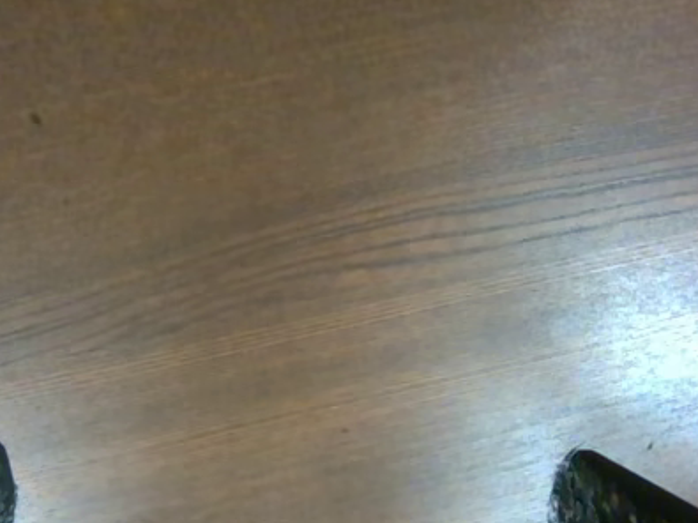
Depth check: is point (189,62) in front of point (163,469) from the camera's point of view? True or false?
true
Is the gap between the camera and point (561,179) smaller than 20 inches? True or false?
true
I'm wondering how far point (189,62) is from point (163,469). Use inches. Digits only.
8.2
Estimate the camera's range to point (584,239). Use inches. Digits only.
12.3
